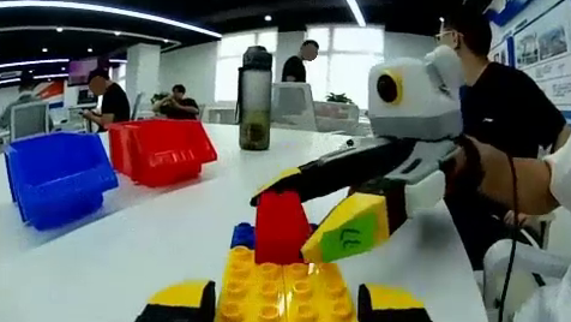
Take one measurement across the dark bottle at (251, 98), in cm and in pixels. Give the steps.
True size ≈ 7.6 cm
Edge pixels: (238, 98), (271, 98)
Size in the image = 271 - 238 = 33 px
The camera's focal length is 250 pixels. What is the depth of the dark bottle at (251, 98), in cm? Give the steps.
Depth = focal length · true size / size in the image = 250 · 7.6 / 33 = 57.6 cm
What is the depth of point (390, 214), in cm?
13.0
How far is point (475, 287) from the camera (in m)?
0.127
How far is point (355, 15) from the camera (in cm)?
363.6
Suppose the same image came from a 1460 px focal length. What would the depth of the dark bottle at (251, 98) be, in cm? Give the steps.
Depth = focal length · true size / size in the image = 1460 · 7.6 / 33 = 336.2 cm
